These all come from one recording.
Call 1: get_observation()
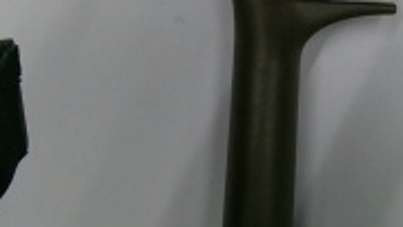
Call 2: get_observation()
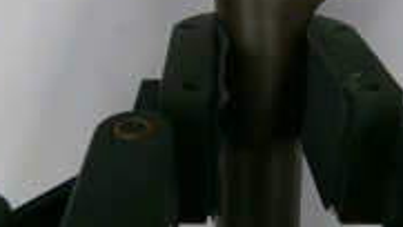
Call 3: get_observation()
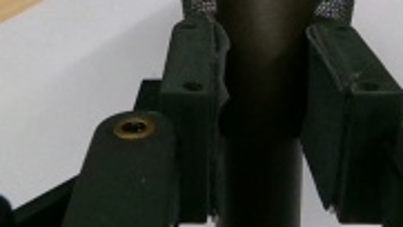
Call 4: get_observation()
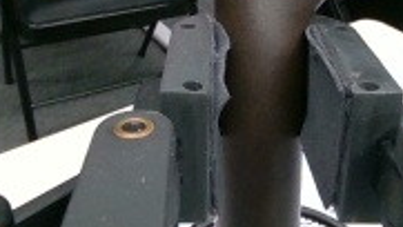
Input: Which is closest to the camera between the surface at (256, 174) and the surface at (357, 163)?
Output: The surface at (357, 163).
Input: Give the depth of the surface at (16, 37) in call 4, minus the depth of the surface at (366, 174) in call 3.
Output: 98.6 centimeters.
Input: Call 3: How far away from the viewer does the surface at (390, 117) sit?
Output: 7.7 centimeters.
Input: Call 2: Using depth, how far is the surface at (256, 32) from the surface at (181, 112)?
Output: 2.7 centimeters.
